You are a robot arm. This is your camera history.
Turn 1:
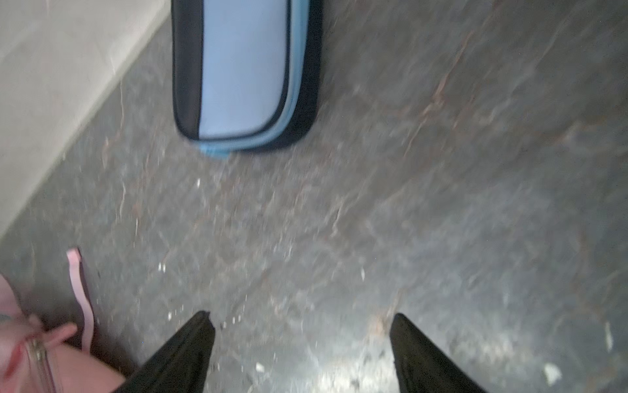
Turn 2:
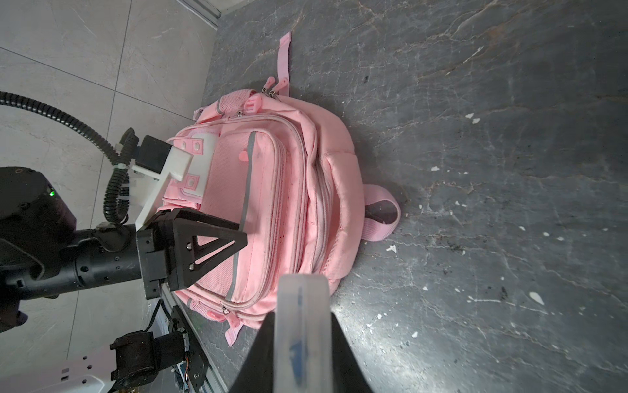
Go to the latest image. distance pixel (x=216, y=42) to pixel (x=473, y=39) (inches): 23.8
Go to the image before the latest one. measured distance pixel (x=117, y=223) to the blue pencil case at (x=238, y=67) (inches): 10.3
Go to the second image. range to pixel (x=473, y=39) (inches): 8.5
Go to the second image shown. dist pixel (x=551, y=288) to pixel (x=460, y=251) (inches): 2.3
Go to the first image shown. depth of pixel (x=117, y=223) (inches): 11.1
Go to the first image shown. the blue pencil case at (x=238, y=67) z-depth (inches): 5.8
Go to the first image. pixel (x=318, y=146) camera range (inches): 6.9
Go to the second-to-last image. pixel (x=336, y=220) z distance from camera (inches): 6.8
